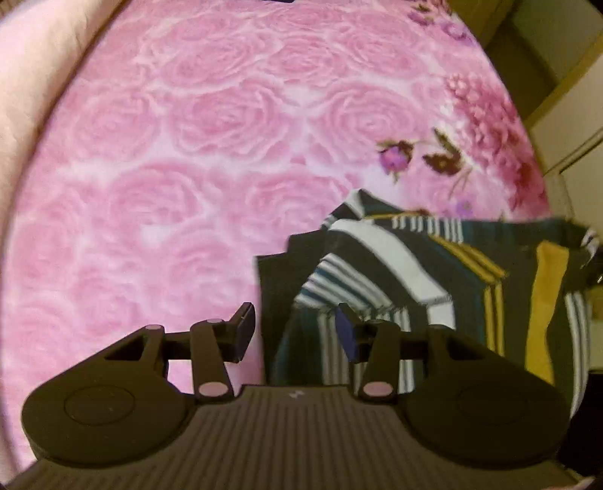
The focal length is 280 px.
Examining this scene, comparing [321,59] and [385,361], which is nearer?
[385,361]

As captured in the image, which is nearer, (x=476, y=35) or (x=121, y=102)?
(x=121, y=102)

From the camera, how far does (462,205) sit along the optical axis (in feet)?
0.888

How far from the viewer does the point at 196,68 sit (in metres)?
0.312

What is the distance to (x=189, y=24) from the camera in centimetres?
35.1

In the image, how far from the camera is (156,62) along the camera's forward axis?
0.316m

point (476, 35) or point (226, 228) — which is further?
point (476, 35)

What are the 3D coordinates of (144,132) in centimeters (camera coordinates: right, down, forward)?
(-18.5, -13.1, 27.7)

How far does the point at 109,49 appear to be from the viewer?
0.331m

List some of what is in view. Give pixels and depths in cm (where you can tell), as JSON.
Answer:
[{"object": "dark striped garment", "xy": [433, 271]}, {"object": "cabinet", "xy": [565, 105]}, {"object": "pink floral bedspread", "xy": [225, 132], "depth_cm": 28.0}]

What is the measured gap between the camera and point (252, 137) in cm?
28.0

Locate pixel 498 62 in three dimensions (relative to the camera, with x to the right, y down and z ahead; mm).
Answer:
(1488, -1354, 1358)

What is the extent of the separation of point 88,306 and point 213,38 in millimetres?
407

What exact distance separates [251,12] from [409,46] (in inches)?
10.96

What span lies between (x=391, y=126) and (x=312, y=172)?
11.7cm

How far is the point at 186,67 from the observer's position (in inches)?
12.29

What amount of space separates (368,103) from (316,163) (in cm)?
11.6

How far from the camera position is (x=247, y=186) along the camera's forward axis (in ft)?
0.861
